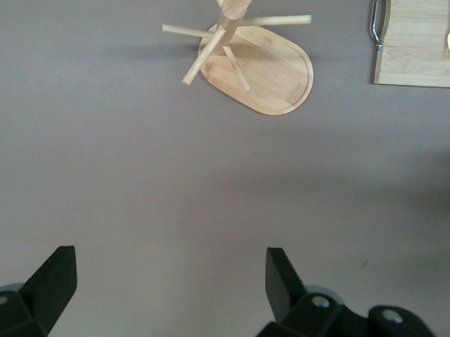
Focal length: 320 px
Question: For alignment with the bare wooden mug tree at pixel (233, 5), is a left correction of the hand required?
Answer: Nope

Question: How far is the bare wooden mug tree at pixel (233, 5) from where the picture was taken?
Answer: Estimated at 308 millimetres.

Question: Up or down, in the image from the gripper's camera, to point the fingers at the bare wooden mug tree at pixel (233, 5)?
Answer: Up, in the camera frame.

